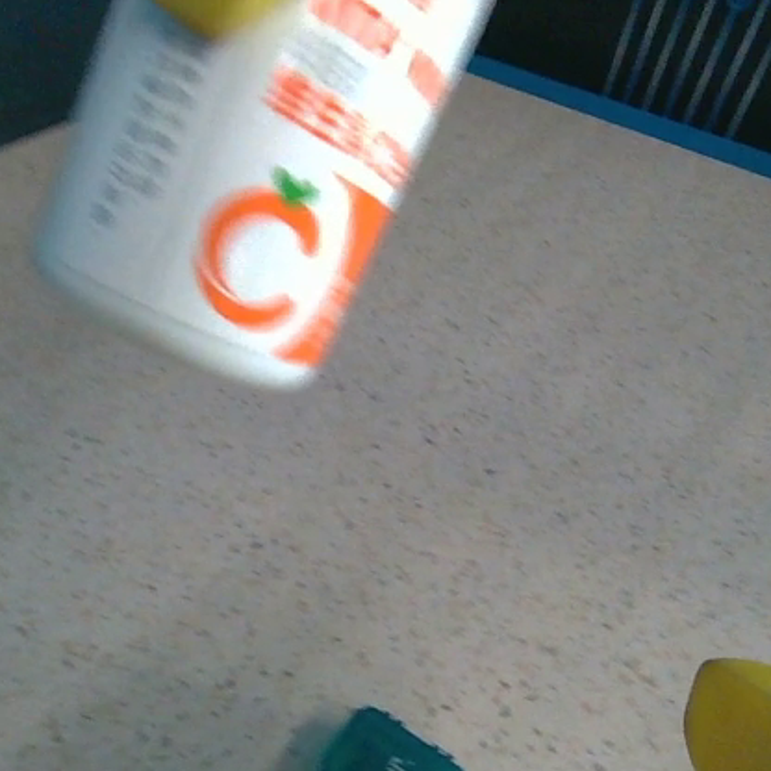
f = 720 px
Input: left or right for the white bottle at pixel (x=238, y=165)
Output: left
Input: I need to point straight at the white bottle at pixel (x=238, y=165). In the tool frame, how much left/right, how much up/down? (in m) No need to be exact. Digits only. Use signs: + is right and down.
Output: [-0.01, -0.06]
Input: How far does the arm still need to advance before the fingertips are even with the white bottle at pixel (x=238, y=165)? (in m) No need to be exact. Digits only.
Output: 0.02
